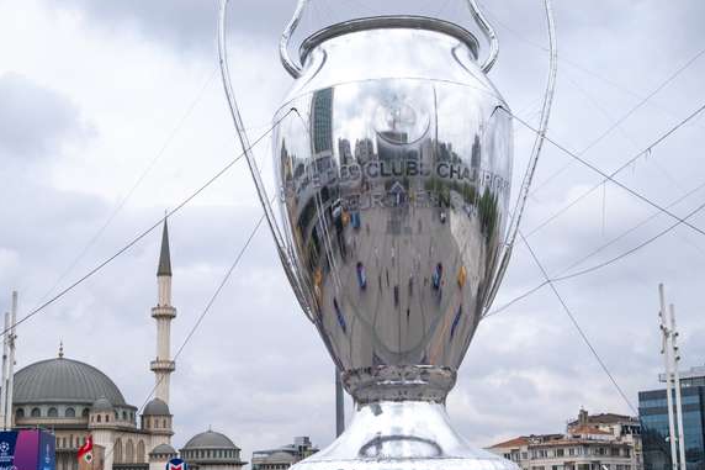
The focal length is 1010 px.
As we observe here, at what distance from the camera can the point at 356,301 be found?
986 centimetres

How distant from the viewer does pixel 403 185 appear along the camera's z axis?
9.52 m

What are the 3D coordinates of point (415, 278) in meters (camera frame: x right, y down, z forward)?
(0.62, 0.42, 9.77)

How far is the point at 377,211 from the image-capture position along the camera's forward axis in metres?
9.57

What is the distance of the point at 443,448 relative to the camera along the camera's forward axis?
9904 millimetres

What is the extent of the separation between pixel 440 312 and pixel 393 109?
204 centimetres

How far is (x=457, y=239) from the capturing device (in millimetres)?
9819

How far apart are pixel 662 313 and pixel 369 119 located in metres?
32.0

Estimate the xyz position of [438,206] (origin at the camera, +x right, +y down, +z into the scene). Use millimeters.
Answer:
(817, -269, 9615)

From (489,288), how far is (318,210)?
2047 mm

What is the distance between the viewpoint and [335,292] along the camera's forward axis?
995 cm

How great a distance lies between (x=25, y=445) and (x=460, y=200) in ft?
48.0

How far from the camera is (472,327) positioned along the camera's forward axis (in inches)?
408

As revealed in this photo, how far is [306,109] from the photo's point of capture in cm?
988

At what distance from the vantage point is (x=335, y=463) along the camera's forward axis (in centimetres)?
988

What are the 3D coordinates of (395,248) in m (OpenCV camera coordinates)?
(0.41, 0.13, 9.68)

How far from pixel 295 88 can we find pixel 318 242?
162 centimetres

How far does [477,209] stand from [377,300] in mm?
1318
